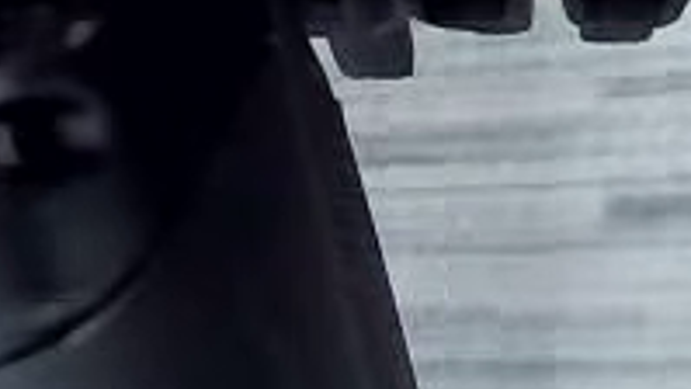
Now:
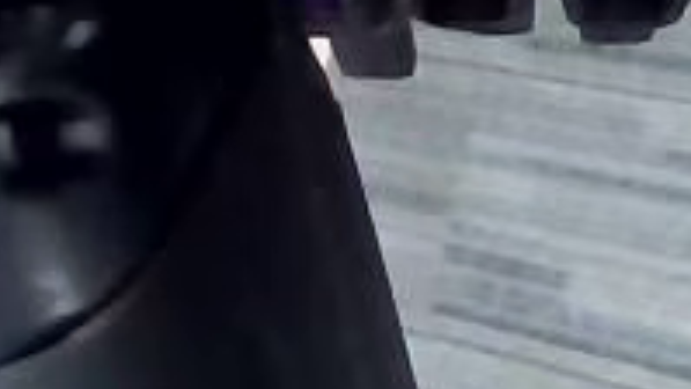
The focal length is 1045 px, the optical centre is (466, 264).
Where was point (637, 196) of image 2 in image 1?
hidden
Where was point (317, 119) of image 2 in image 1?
on the gripper
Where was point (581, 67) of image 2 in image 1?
out of view
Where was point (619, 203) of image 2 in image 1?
hidden
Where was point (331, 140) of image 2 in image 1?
on the gripper
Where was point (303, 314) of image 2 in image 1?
on the gripper
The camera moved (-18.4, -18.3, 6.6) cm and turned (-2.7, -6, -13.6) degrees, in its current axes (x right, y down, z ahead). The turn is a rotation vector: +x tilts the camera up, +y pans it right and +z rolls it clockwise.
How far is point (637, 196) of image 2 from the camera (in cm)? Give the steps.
In image 1: hidden, so can't triangulate
Depth: about 62.5 cm
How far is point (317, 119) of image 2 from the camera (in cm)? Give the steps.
In image 1: it moves with the camera, so can't triangulate
Depth: about 6.5 cm
